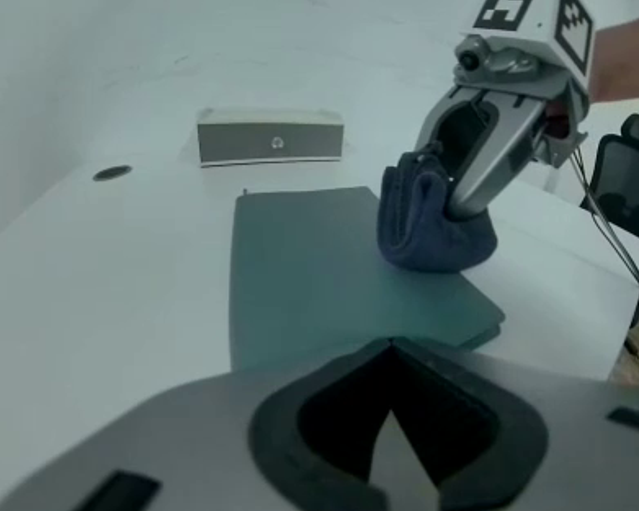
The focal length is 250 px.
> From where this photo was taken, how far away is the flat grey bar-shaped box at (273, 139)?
374 millimeters
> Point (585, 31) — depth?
58 millimeters
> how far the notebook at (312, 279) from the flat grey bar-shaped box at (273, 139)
303 millimeters
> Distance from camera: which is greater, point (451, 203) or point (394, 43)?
Point (394, 43)
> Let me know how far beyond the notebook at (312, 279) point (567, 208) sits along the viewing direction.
141 millimeters
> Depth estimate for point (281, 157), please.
394 millimeters
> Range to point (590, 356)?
96 millimeters
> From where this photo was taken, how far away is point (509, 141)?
109 millimeters
